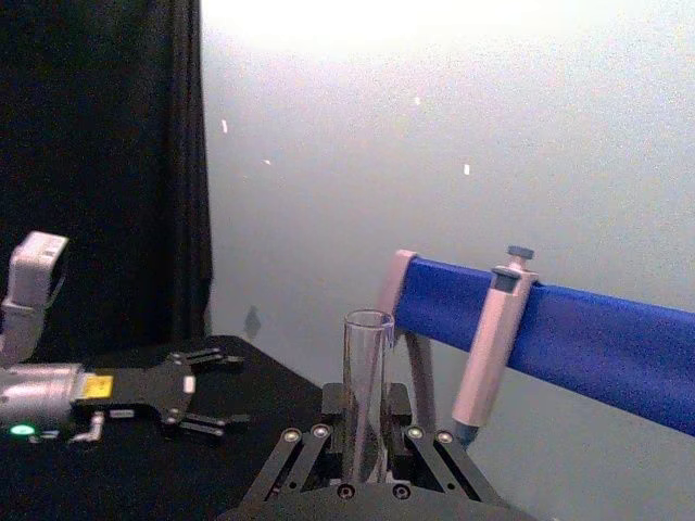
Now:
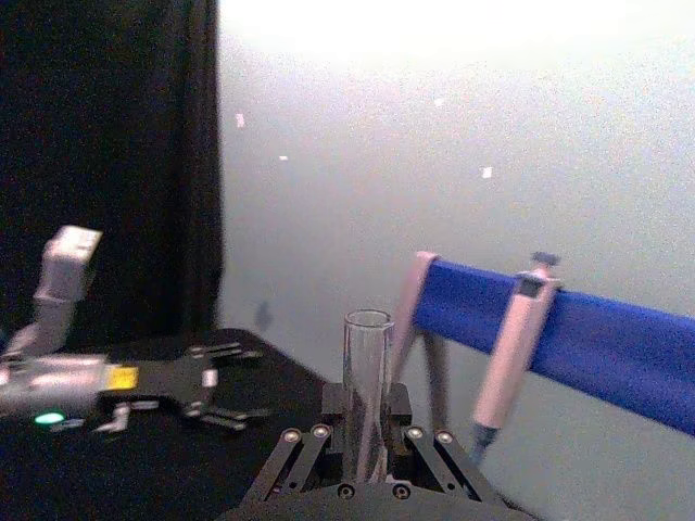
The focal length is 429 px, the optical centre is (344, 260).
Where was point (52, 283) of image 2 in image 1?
[18, 290]
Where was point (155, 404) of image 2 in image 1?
[131, 412]
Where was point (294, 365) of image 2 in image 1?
[284, 370]
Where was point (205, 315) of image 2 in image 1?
[195, 323]
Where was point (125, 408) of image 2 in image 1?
[100, 417]
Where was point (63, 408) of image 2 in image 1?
[34, 420]
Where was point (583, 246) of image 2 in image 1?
[563, 240]
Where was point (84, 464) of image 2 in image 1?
[64, 476]
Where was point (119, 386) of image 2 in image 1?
[94, 395]
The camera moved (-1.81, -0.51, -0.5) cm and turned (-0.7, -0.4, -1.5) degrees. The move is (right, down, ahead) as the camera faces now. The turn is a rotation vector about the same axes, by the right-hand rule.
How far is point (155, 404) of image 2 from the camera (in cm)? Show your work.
In image 1: (131, 412)
Lens distortion: small
With the camera's turn undone = (131, 412) rotated by (0.7, 0.4, 1.5) degrees = (132, 400)
Shift in x = 132 - 155 = -23 px
Pixels from centre = 132 - 344 = -212 px
Depth = (focal length * move right - pixels from centre * move ahead) / shift = (429 * (-1.81) - (-212) * (-0.5)) / (-23) = (-776.49 - 106) / (-23) = -882.49 / (-23) = 38.4 cm
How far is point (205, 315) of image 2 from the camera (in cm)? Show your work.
In image 1: (195, 323)
Lens distortion: small
With the camera's turn undone = (195, 323) rotated by (0.7, 0.4, 1.5) degrees = (197, 314)
Shift in x = 197 - 205 = -8 px, too small to triangulate
Estimated depth: about 102.7 cm
